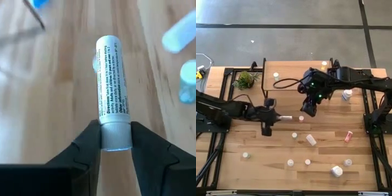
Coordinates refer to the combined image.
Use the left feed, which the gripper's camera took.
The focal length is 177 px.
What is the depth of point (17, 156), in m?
0.271
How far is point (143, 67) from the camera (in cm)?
27.2
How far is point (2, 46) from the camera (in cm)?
41.0
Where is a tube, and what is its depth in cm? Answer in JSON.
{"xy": [112, 81], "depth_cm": 11.3}
